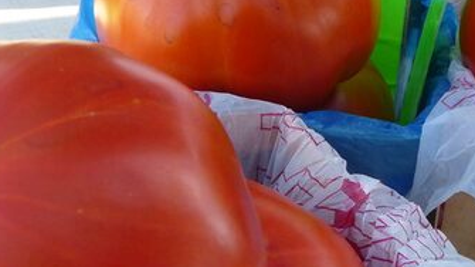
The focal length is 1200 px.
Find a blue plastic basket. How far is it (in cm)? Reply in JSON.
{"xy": [356, 129], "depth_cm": 41.2}
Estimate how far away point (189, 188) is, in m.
0.275
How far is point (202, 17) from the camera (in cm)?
38.9
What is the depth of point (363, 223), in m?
0.375
